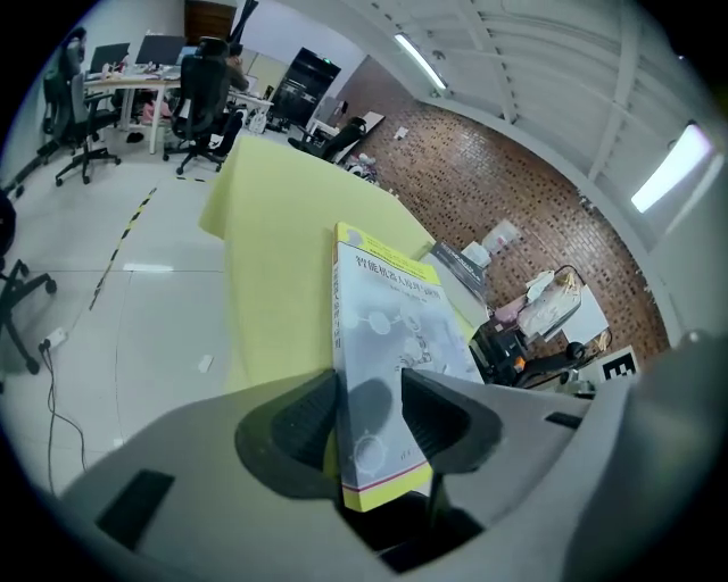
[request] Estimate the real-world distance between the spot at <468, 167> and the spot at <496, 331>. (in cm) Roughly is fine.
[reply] About 261cm apart.
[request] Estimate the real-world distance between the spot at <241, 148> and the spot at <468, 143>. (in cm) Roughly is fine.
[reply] About 354cm apart.
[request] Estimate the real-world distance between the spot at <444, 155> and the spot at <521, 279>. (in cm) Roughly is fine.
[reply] About 246cm apart.
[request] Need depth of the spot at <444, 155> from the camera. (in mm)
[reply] 2491mm.
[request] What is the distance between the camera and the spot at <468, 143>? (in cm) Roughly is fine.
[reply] The camera is 218cm from the spot at <468, 143>.
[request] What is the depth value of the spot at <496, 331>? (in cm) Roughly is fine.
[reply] About 209cm.
